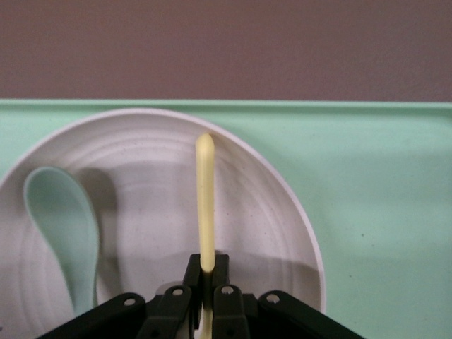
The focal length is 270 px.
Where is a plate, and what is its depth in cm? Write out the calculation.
Pixel: (131, 155)
Opposite edges: (144, 108), (160, 286)
Apparent size = sqrt((160 - 144)^2 + (286 - 108)^2) = 179 px
Real size: about 10.8 cm
Depth = focal length * real size / apparent size = 270 * 10.8 / 179 = 16.3 cm
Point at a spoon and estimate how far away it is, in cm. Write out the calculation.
Pixel: (58, 206)
Opposite edges: (41, 167), (95, 285)
Apparent size = sqrt((95 - 41)^2 + (285 - 167)^2) = 130 px
Real size: about 7.6 cm
Depth = focal length * real size / apparent size = 270 * 7.6 / 130 = 15.8 cm
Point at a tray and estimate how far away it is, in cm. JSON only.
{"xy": [364, 165], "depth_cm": 16.2}
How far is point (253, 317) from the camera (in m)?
0.107
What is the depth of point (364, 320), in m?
0.162
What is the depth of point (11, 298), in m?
0.160
